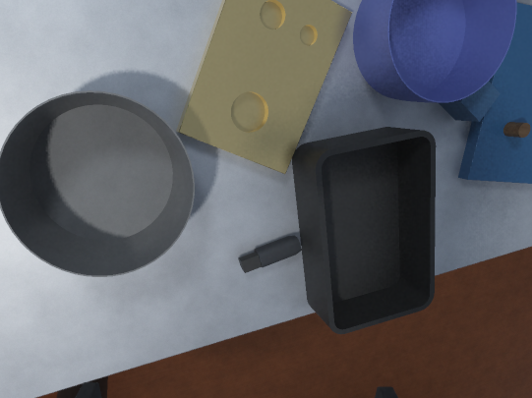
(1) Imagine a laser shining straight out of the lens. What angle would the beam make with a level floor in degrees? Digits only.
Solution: 67
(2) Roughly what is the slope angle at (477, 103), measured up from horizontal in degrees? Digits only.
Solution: 0
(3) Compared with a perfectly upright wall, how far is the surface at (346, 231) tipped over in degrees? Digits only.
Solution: 90
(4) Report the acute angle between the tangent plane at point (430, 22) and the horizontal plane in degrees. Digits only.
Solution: 0
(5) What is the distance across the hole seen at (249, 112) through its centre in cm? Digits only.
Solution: 3
